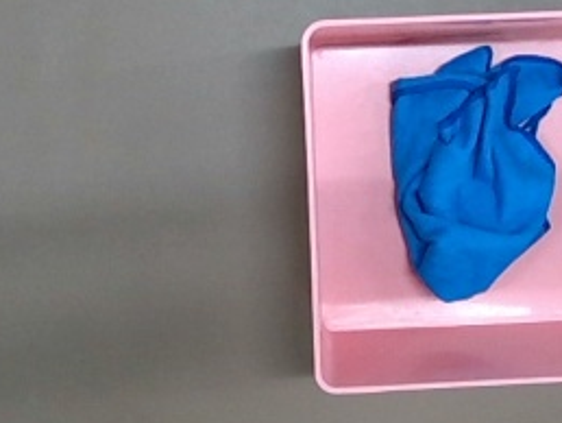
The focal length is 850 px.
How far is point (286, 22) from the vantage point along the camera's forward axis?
615 millimetres

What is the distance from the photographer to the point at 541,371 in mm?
575

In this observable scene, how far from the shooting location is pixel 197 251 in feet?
2.11

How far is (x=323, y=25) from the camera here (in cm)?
51.3

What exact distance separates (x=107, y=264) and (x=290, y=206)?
0.15 meters

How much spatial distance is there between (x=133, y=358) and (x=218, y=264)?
101 mm

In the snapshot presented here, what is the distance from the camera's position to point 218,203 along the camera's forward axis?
0.64m

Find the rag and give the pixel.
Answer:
[473, 175]

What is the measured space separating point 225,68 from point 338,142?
0.10m

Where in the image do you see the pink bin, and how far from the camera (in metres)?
(543,376), 0.568 metres

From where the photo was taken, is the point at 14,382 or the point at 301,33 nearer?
the point at 301,33

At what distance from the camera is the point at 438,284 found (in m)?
0.62

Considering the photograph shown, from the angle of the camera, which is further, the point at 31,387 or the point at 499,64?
the point at 31,387

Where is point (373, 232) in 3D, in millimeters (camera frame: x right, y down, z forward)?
(70, 16, 642)

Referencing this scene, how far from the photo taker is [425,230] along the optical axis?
0.61m

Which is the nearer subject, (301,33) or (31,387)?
(301,33)

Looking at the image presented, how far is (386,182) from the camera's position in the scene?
0.64 m

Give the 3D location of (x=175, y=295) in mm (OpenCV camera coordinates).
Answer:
(-81, 64, 649)

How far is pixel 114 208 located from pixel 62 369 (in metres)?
0.14
